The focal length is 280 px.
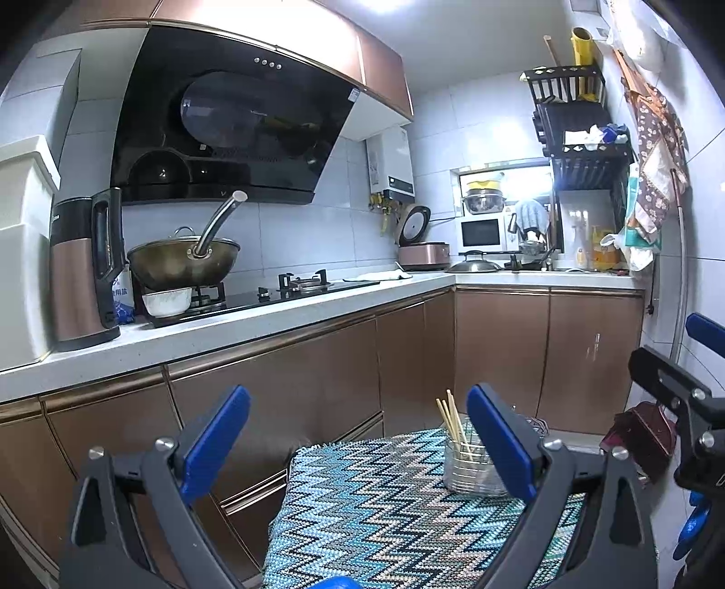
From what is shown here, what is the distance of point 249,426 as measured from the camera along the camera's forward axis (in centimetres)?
50.2

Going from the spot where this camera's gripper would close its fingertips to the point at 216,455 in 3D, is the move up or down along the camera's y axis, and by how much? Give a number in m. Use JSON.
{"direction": "down", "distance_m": 0.022}

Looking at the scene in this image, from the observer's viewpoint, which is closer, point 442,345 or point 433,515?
point 433,515

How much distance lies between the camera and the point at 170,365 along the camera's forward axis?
382 mm

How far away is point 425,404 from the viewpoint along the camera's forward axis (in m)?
1.09

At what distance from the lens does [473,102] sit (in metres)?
1.43

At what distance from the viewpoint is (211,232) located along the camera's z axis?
0.49 metres

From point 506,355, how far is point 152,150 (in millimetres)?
1597

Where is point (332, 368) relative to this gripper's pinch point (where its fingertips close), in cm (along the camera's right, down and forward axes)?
(-6.4, 12.2, 54.7)

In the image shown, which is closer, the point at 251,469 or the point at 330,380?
the point at 251,469

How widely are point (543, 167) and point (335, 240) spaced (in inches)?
56.11

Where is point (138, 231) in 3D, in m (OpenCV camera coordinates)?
(-0.779, -0.260, 0.730)

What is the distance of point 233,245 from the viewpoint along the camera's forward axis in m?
0.64

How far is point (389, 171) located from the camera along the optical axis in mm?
1549

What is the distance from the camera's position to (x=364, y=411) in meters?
0.78

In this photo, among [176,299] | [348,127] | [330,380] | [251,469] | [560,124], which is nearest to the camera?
[176,299]

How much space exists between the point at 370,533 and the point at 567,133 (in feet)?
4.96

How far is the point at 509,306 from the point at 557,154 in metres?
0.70

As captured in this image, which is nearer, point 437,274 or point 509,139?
point 437,274

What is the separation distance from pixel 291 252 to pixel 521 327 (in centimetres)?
108.3

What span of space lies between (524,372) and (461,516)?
36.09 inches

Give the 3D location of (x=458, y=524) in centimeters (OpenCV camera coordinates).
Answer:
(16.5, 36.4, 33.3)

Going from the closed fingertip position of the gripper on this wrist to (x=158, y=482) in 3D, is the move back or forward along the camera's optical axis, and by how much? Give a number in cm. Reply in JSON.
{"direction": "back", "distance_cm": 7.9}

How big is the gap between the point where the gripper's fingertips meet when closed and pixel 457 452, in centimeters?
39.4

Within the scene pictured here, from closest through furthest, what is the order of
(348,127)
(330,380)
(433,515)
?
(433,515), (330,380), (348,127)

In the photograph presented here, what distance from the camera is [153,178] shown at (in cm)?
67.4

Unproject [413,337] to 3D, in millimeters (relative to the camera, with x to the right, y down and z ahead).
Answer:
(192, 113, 968)
